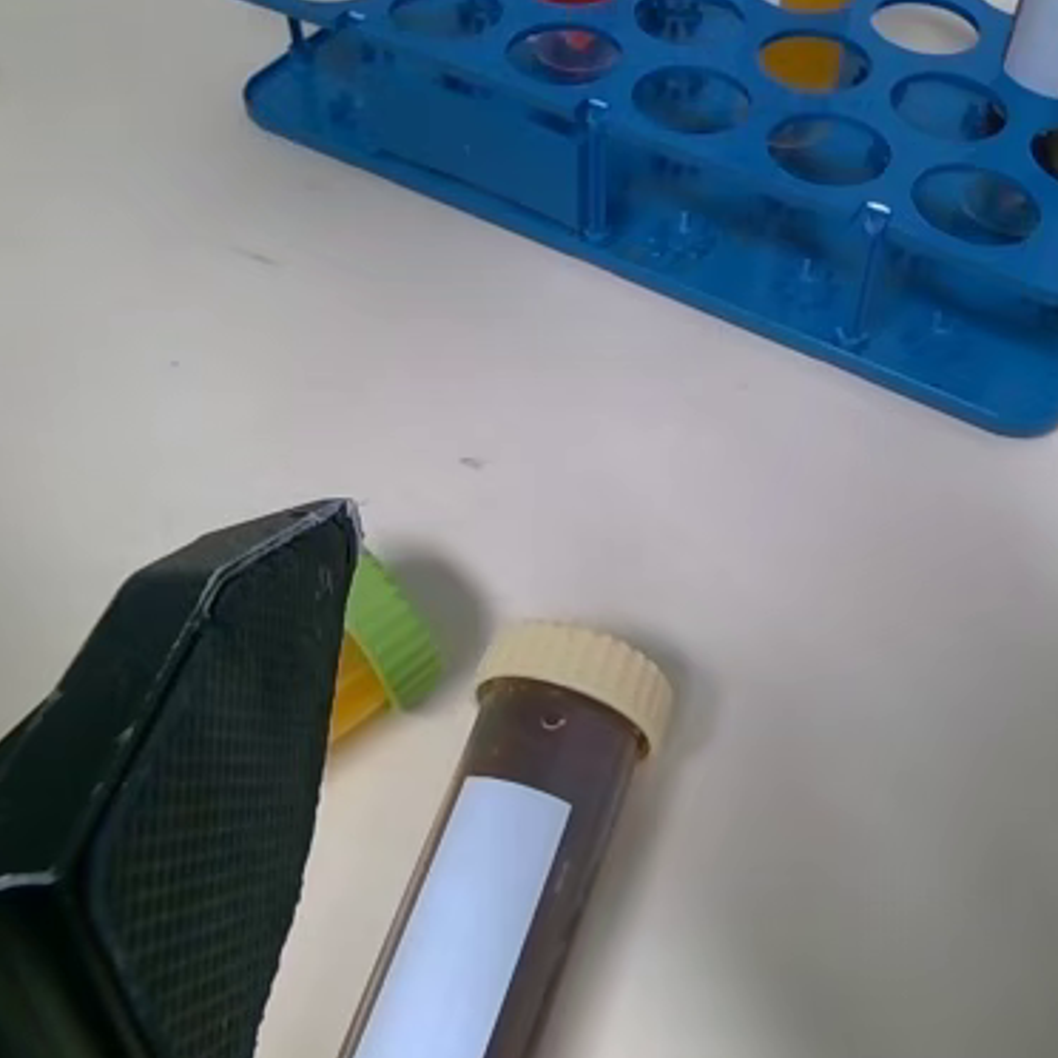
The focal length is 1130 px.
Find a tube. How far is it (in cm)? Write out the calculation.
Position in the image: (439, 1045)
Opposite edges: (416, 874), (573, 933)
Size in pixels = √((573 - 416)² + (933 - 874)²) = 168 px
Physical size ≈ 2.5 cm
Distance from the camera = focal length · physical size / size in pixels = 1130 · 2.5 / 168 = 16.8 cm
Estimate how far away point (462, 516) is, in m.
0.239
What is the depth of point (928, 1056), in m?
0.172
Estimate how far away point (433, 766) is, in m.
0.202
